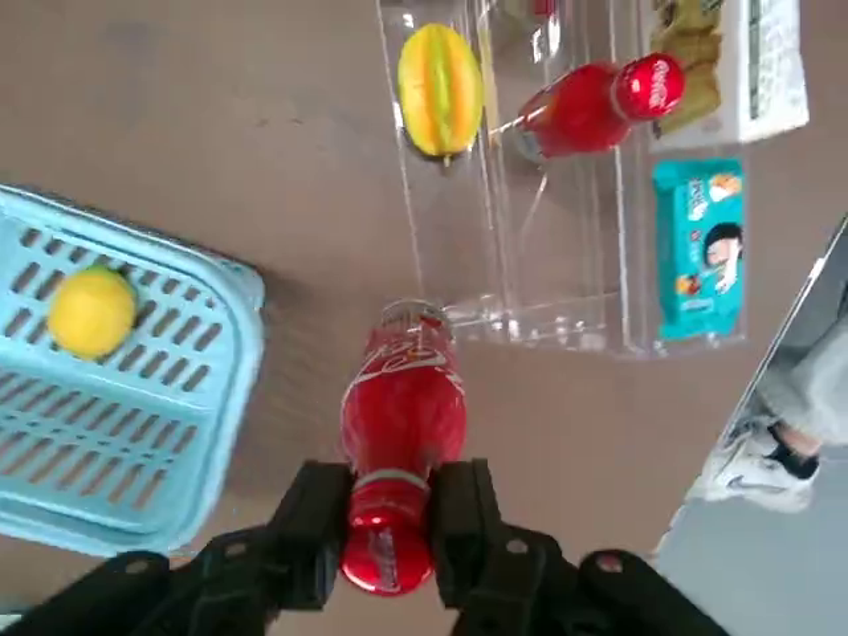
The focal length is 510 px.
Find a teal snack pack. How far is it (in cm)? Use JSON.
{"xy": [698, 192], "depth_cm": 32.4}
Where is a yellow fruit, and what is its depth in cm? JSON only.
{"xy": [93, 310], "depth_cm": 44.5}
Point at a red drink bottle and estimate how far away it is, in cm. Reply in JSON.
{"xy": [587, 111], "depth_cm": 28.4}
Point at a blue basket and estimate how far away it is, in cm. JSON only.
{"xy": [115, 443], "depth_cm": 45.1}
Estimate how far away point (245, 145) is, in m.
0.472
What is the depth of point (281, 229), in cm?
49.3
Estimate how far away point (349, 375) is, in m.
0.535
